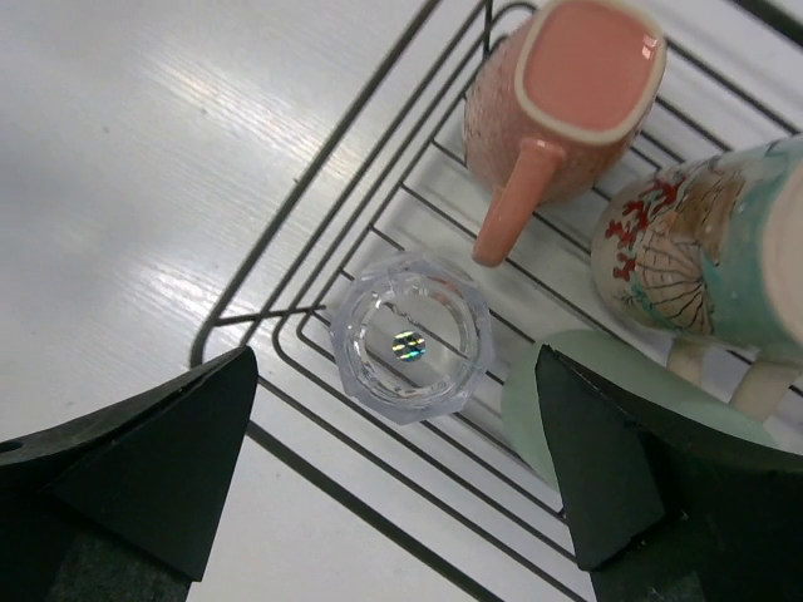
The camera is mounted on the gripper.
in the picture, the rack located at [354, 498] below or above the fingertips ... below
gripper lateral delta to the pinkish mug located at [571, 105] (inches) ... 2.4 to the right
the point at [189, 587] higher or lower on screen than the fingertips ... lower
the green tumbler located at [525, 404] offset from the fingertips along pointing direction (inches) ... 1.5
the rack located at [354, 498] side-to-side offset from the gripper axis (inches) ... 1.2 to the left
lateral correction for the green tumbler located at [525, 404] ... right
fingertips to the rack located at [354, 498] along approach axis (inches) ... 0.9
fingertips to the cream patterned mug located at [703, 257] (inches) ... 4.4
